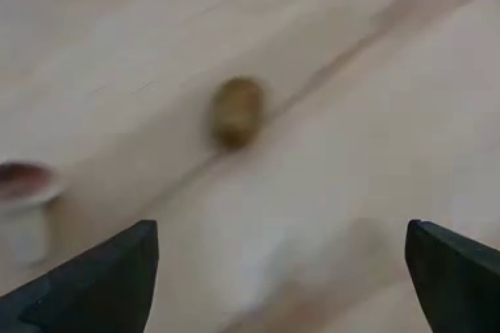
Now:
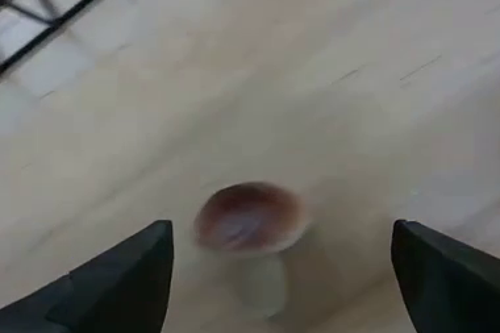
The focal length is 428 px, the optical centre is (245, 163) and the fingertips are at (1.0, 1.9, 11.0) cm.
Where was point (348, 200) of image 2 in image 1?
[94, 170]
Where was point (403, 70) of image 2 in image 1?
[132, 87]
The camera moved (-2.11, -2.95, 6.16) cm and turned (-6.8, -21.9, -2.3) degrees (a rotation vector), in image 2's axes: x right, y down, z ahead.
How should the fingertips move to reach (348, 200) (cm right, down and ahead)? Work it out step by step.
In image 1: (94, 170)
Lens distortion: small
Without the rotation = (94, 170) rotated by (6.8, 21.9, 2.3) degrees = (264, 117)
Shift in x = 264 - 348 = -84 px
Pixels from centre = 264 - 245 = 19 px
Depth = (focal length * move right - pixels from centre * move ahead) / shift = (428 * (-2.11) - 19 * 6.16) / (-84) = (-903.08 - 117.04) / (-84) = -1020.12 / (-84) = 12.1 cm
Right of the camera = (x - centre x) * depth / focal length = (348 - 245) * 12.1 / 428 = 2.9 cm
Down from the camera = (y - centre y) * depth / focal length = (200 - 163) * 12.1 / 428 = 1.0 cm
Offset = (right, down, depth) - fingertips = (2.9, 1.0, 12.1) - (1.0, 1.9, 11.0) = (1.9, -0.9, 1.1) cm
Between the fingers? maybe
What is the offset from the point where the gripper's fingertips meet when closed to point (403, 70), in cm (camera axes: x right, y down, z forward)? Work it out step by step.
In image 1: (132, 87)
Lens distortion: small
Without the rotation = (132, 87) rotated by (6.8, 21.9, 2.3) degrees = (302, 34)
Shift in x = 302 - 403 = -101 px
Pixels from centre = 302 - 245 = 57 px
Depth = (focal length * move right - pixels from centre * move ahead) / shift = (428 * (-2.11) - 57 * 6.16) / (-101) = (-903.08 - 351.12) / (-101) = -1254.2 / (-101) = 12.4 cm
Right of the camera = (x - centre x) * depth / focal length = (403 - 245) * 12.4 / 428 = 4.6 cm
Down from the camera = (y - centre y) * depth / focal length = (70 - 163) * 12.4 / 428 = -2.7 cm
Offset = (right, down, depth) - fingertips = (4.6, -2.7, 12.4) - (1.0, 1.9, 11.0) = (3.6, -4.6, 1.4) cm
Between the fingers? no
